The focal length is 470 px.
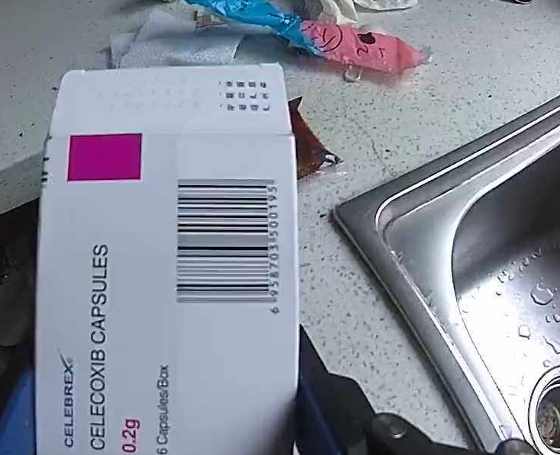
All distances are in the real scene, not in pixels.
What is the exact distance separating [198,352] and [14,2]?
1.892ft

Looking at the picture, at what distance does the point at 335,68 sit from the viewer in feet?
1.210

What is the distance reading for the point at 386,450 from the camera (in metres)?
0.075

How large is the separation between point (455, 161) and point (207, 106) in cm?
25.4

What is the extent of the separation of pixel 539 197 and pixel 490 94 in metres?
0.098

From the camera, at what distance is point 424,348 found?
0.241 meters

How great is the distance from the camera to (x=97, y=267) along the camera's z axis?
9.1 cm

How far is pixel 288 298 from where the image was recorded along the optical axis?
9.7 cm

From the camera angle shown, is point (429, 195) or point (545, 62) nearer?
point (429, 195)

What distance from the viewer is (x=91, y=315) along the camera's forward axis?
89 millimetres

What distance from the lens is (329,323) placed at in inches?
9.88

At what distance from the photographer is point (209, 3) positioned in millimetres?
335

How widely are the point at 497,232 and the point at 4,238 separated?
2.018ft

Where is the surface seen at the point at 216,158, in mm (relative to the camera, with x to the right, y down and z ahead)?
(-14, -15, 101)

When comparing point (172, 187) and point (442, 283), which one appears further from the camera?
point (442, 283)

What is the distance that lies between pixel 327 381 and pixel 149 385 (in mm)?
37

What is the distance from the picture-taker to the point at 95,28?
415 mm

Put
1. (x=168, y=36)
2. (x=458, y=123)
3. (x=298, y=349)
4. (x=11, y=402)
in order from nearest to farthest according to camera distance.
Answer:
(x=11, y=402) → (x=298, y=349) → (x=458, y=123) → (x=168, y=36)

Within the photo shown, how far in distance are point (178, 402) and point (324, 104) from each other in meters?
0.291

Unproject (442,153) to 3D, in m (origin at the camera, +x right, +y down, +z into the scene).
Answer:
(0.119, -0.051, 0.319)

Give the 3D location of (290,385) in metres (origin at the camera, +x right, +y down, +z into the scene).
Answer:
(0.003, 0.033, 0.094)

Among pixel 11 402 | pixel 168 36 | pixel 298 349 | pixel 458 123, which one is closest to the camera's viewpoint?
pixel 11 402
